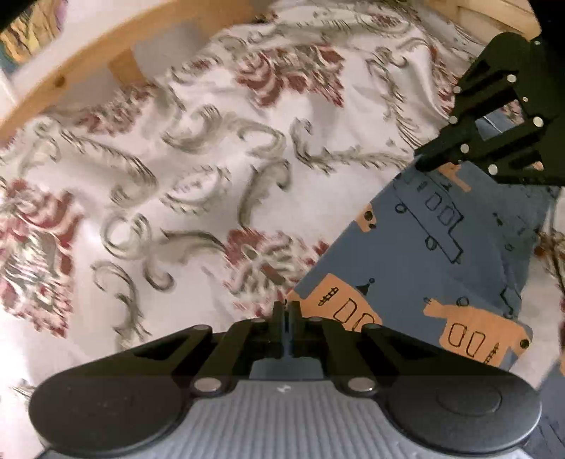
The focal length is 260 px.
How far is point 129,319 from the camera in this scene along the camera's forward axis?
19.1 cm

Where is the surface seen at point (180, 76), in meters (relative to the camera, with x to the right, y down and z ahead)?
(-0.147, -0.236, 0.293)

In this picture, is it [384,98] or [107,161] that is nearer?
[107,161]

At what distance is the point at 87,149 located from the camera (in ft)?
0.731

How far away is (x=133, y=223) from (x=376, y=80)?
1.102 ft

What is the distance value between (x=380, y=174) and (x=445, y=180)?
0.066 m

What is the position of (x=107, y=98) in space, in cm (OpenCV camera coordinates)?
(-27.9, -23.0, 29.4)

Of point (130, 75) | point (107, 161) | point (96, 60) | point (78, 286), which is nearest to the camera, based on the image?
point (78, 286)

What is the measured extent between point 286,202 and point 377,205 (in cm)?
8.1

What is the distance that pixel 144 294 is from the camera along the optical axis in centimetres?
20.0

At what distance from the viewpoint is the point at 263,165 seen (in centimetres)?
24.4

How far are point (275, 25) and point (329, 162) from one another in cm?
28.4

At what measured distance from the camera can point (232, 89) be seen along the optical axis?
0.254 meters

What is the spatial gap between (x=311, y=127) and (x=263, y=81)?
3.13 inches

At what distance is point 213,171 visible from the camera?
0.711 ft

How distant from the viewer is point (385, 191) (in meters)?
0.222

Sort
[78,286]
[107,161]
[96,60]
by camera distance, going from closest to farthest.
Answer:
1. [78,286]
2. [107,161]
3. [96,60]

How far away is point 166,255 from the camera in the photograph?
211 mm

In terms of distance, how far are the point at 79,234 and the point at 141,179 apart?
8.0cm

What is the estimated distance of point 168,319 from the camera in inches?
7.56

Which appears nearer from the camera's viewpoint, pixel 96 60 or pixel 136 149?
pixel 136 149

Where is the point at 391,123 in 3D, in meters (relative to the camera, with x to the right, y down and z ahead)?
(0.124, -0.142, 0.266)

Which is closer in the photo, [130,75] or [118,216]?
[118,216]
